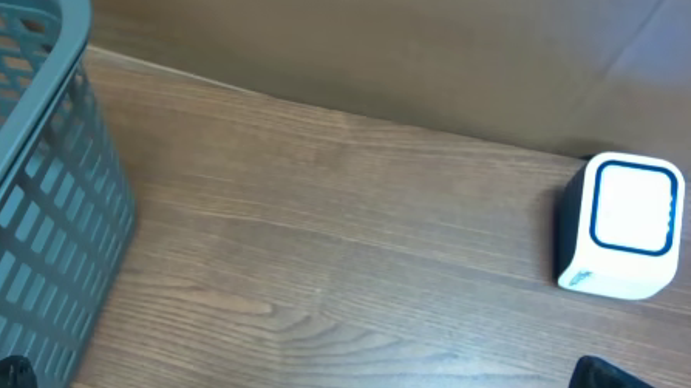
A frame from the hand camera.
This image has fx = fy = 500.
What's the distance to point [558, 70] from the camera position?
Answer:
514 mm
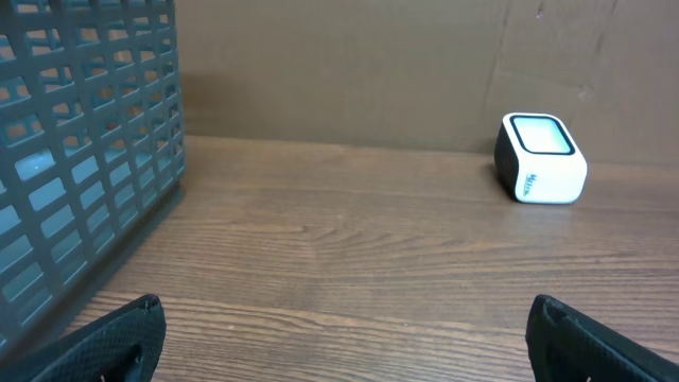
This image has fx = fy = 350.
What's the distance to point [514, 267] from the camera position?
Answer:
364 mm
